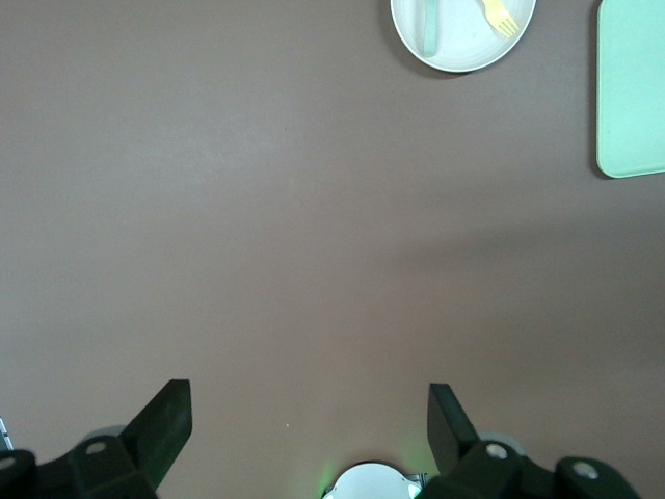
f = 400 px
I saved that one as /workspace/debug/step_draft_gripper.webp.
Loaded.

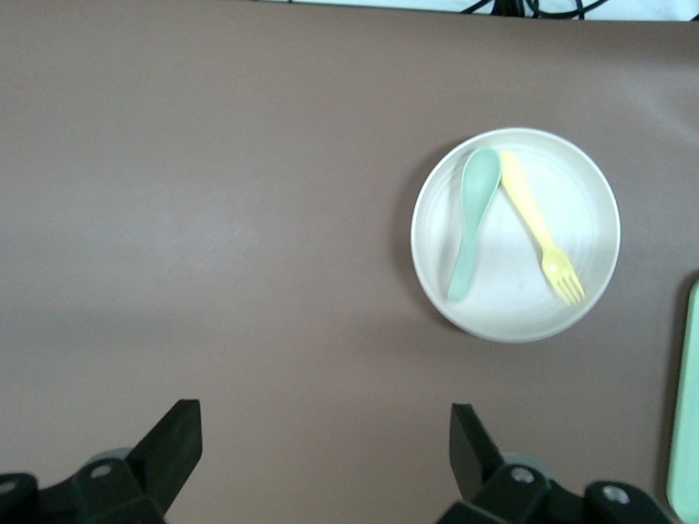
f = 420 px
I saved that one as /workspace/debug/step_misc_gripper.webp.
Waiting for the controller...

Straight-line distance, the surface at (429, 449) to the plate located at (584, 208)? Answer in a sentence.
I get 0.289 metres.
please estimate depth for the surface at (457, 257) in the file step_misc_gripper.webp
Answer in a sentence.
It's about 0.415 metres away.
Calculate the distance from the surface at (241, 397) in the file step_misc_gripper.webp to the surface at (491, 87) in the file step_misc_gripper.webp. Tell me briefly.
Close to 0.396 metres.
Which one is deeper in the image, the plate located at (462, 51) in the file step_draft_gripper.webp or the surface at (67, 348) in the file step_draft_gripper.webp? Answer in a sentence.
I'd go with the surface at (67, 348) in the file step_draft_gripper.webp.
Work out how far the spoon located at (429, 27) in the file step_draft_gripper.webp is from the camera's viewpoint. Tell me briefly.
Close to 0.572 metres.
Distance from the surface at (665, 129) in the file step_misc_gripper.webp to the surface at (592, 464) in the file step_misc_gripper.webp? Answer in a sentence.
That's roughly 0.349 metres.
